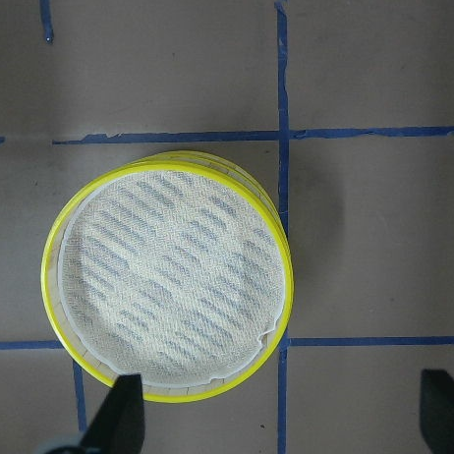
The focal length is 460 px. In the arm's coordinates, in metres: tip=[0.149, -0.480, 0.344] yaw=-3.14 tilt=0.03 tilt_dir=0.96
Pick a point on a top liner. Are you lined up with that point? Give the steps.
Top liner: at (169, 278)
Spot straight below the gripper: (264, 242)
Offset right in the image ~ -0.088 m
Offset up in the image ~ -0.034 m
Image right, in the arm's axes = (cos(yaw), sin(yaw)) = (cos(-3.14), sin(-3.14)) = (-1.000, -0.002)
Image up, in the arm's axes = (-sin(yaw), cos(yaw)) = (0.002, -1.000)
Move = offset right * image right + offset up * image up = -0.088 * (-1.000, -0.002) + (-0.034) * (0.002, -1.000) = (0.088, 0.034) m
New position = tip + move = (0.149, -0.480) + (0.088, 0.034) = (0.237, -0.446) m
Length of the move = sqrt(0.088**2 + 0.034**2) = 0.094 m
Lined up (within 0.02 m)? 0.094 >= 0.02, so no
